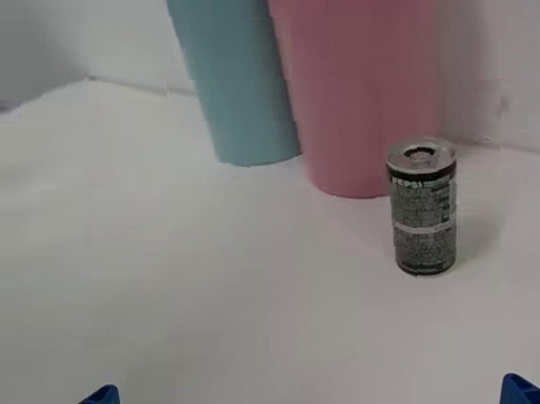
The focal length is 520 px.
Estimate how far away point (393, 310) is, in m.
0.406
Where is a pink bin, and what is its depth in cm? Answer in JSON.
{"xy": [358, 39], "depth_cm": 44.0}
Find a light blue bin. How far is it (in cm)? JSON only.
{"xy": [221, 16], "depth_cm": 52.3}
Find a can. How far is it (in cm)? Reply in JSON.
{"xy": [423, 184], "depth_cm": 37.5}
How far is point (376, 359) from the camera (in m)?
0.371
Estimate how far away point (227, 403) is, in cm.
36.3
